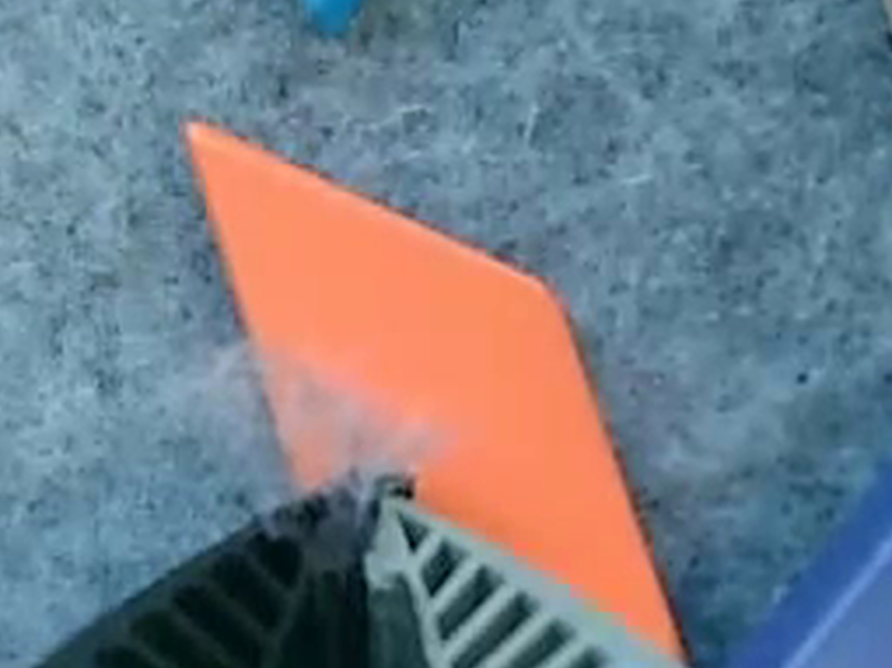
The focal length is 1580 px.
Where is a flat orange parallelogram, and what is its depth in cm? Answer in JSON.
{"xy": [432, 351], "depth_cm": 12.8}
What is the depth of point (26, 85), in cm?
14.5
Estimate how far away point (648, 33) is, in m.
0.14
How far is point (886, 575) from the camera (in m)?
0.12
